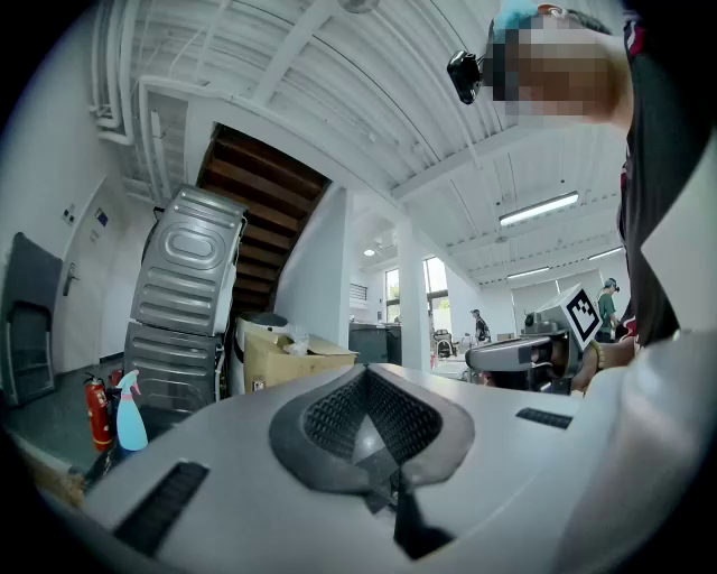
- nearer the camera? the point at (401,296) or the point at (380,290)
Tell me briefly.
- The point at (401,296) is the nearer one.
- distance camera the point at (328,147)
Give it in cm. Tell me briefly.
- Maybe 121 cm.
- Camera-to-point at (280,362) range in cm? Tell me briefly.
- 71 cm.
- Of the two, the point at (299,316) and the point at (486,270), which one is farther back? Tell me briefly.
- The point at (486,270), it's more distant.
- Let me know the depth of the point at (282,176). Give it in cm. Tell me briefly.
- That's 145 cm.
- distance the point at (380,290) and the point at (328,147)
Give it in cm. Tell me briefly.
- Best guess: 393 cm.
